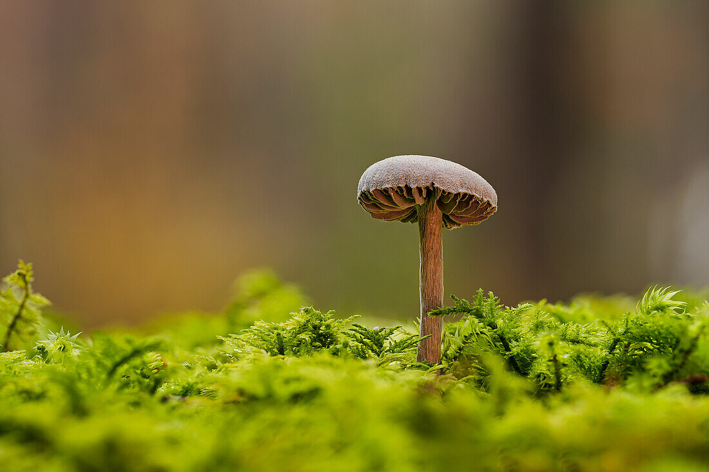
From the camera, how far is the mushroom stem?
0.109 meters
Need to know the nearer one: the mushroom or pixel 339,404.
pixel 339,404
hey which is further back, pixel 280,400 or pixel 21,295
pixel 21,295
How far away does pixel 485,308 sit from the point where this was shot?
0.093 meters
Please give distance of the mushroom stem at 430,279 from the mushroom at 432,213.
0.016 meters
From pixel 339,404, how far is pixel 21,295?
0.071 meters
